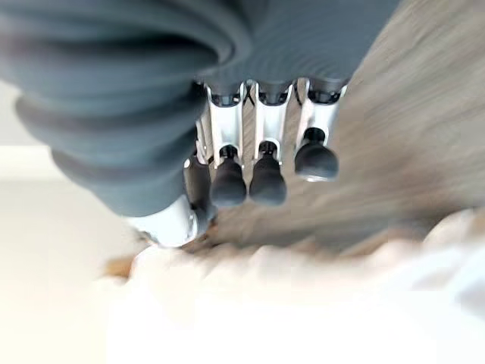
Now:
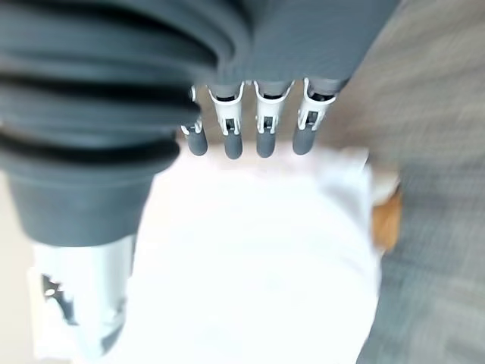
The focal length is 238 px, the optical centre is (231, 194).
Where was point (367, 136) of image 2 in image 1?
[444, 172]
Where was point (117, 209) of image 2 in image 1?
moved
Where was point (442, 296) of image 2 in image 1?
out of view
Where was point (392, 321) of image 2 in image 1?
out of view
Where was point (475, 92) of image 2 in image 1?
out of view
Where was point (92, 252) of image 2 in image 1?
on the gripper
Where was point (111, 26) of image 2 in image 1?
on the gripper
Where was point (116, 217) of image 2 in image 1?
moved
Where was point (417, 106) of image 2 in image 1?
out of view
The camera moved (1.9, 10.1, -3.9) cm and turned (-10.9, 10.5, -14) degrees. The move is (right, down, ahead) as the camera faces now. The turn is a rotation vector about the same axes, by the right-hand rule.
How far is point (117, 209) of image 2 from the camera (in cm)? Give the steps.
Match in image 1: it moved, so can't triangulate
Estimated depth ~ 8.1 cm
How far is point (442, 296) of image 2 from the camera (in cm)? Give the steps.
Match in image 1: out of view, so can't triangulate
Estimated depth ~ 51.2 cm
